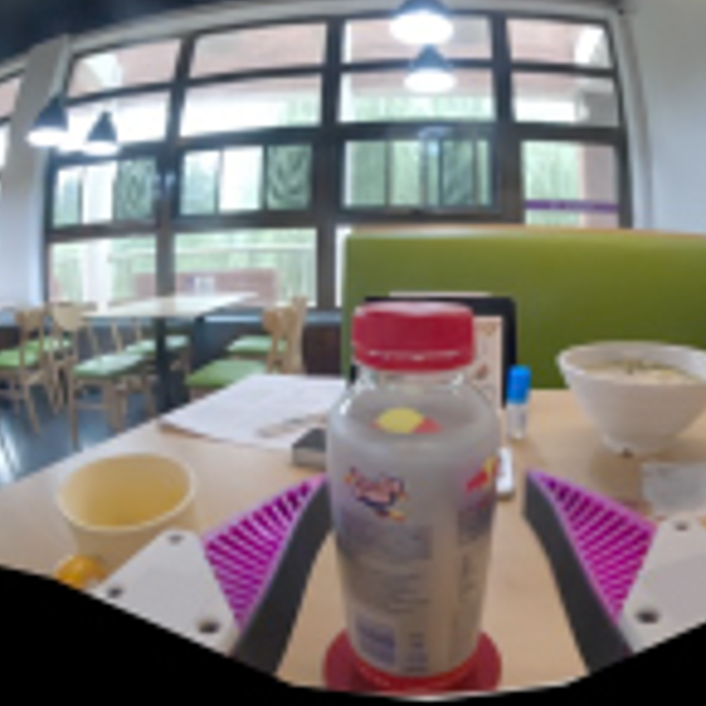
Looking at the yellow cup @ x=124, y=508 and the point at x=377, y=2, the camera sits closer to the yellow cup @ x=124, y=508.
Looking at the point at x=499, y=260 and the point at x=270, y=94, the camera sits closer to the point at x=499, y=260.
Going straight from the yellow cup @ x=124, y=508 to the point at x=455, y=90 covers 3.16 metres.
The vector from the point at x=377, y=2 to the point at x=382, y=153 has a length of 1.25 metres.
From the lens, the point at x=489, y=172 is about 2.63 metres away.
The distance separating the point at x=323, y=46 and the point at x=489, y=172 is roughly 1.66 metres.
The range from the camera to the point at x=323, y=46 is 2.67 metres.
